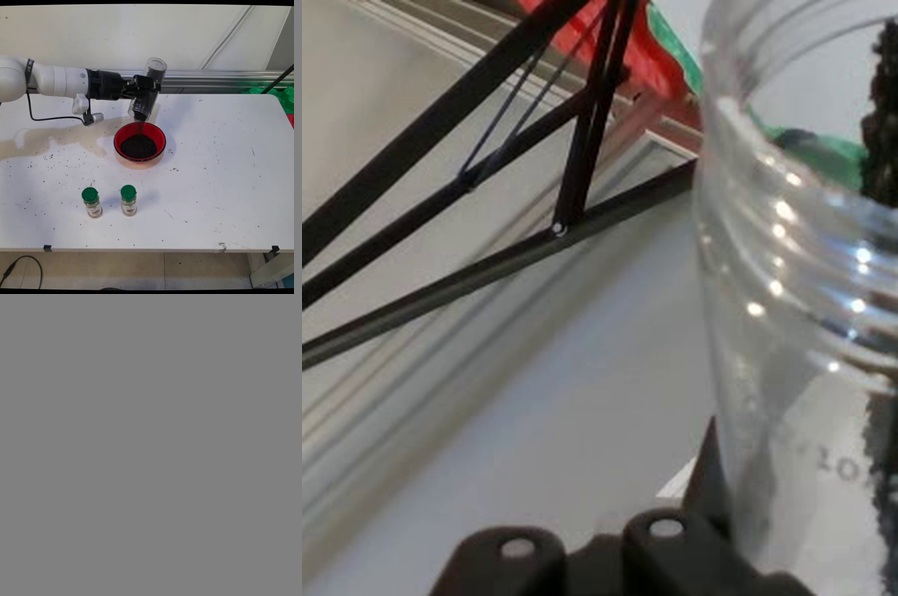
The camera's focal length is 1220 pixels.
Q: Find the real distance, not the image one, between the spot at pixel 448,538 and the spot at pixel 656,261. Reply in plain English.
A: Looks like 272 millimetres.
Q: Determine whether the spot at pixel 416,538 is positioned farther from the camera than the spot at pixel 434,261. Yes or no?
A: no
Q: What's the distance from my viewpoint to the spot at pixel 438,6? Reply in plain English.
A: The camera is 1526 millimetres from the spot at pixel 438,6.
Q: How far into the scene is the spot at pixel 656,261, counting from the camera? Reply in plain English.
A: Around 1002 millimetres.
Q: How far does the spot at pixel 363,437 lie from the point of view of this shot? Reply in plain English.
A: It's roughly 1009 millimetres from the lens.
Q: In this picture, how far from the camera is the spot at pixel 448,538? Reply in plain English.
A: About 915 millimetres.
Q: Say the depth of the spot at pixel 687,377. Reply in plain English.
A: Roughly 888 millimetres.
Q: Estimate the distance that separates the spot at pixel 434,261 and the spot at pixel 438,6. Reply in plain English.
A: roughly 525 millimetres
